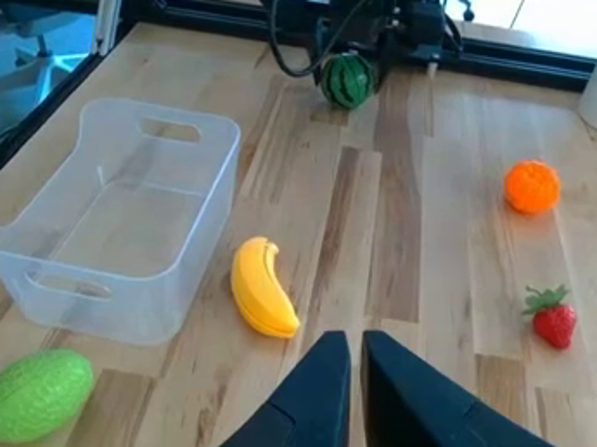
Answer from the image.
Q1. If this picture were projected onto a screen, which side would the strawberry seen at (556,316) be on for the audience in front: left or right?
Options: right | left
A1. right

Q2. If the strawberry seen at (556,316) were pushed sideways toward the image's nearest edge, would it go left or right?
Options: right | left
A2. right

